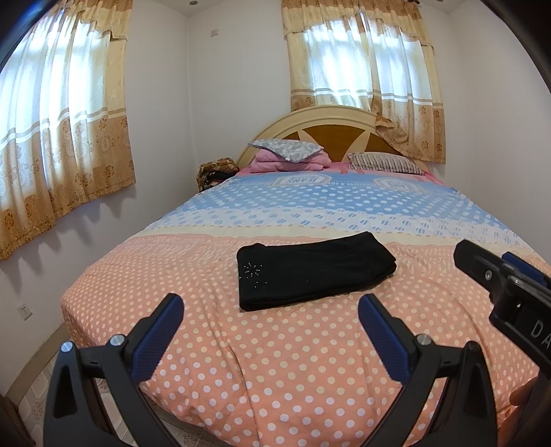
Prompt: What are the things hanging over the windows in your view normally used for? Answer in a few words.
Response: Blocking light and giving privacy

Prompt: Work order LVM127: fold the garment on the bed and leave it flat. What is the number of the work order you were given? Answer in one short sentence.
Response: The work order number is LVM127.

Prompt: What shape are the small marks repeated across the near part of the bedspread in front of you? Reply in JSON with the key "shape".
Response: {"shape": "round"}

Prompt: How far away from the viewer does the surface at 387,292 sit? (Unit: m) Round it.
Response: 0.3

Prompt: How far does the camera sit from the pink folded blanket seen at 286,163? (Unit: m) Round it.
Response: 1.5

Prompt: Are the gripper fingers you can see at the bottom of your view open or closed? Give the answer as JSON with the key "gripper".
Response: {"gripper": "open"}

Prompt: Tell me the distance between the camera and the pants seen at 312,270. (Unit: m) Round it.
Response: 0.4

